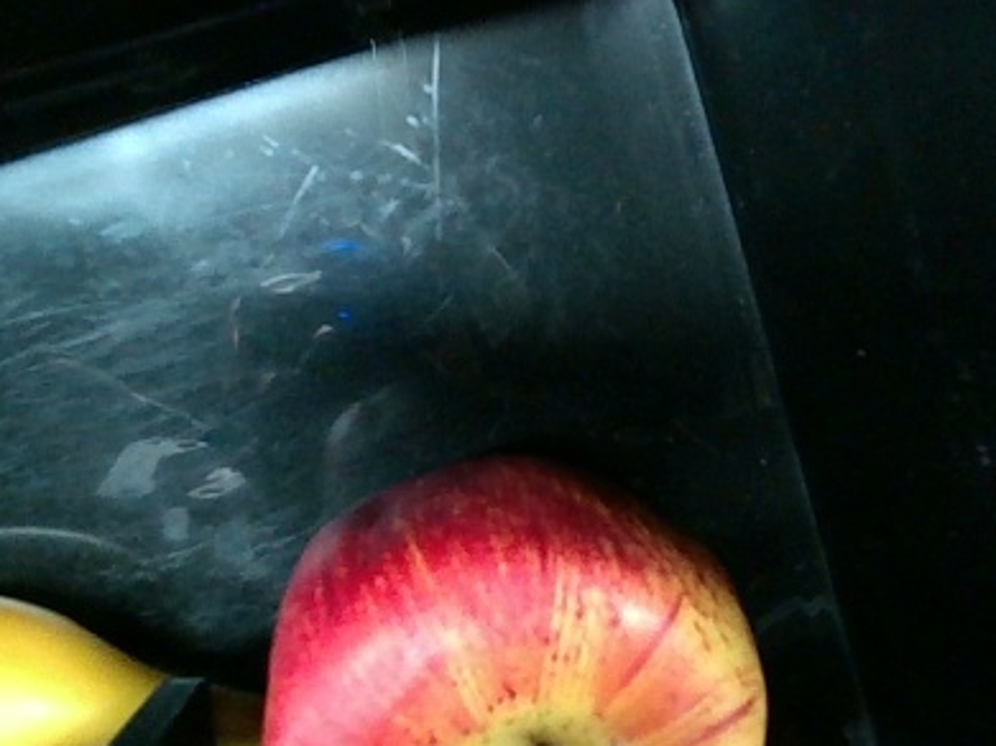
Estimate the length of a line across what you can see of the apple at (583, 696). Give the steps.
Actual size ≈ 5.9 cm
Opposite edges: (266, 696), (764, 696)
Size in the image = 764 - 266 = 498 px
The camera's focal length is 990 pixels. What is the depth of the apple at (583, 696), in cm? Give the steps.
Depth = focal length × actual size / size in the image = 990 × 5.9 / 498 = 11.7 cm
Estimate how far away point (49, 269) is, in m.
0.16
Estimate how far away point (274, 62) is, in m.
0.16
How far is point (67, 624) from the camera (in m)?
0.15
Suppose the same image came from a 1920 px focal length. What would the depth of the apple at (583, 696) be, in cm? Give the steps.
Depth = focal length × actual size / size in the image = 1920 × 5.9 / 498 = 22.7 cm
